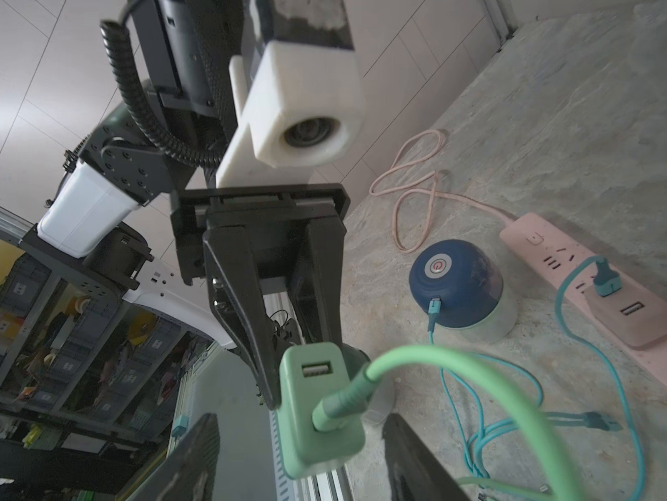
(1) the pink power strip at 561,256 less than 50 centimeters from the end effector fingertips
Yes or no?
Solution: yes
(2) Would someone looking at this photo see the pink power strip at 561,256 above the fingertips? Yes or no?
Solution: yes
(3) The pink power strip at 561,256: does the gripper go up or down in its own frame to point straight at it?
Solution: down
